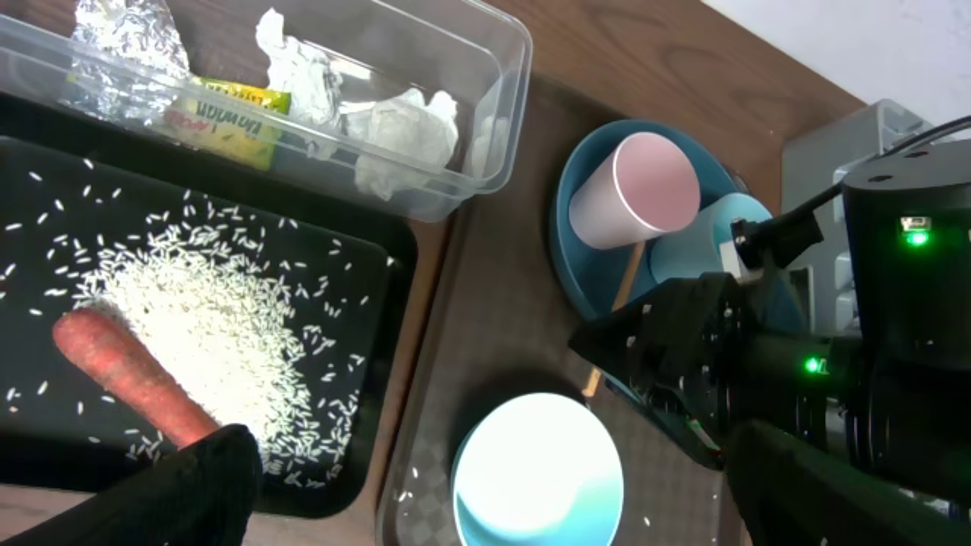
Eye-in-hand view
the pink cup width (cm):
6.8
max dimension of the pink cup (cm):
9.8
front-most of the carrot, the black tray:
carrot
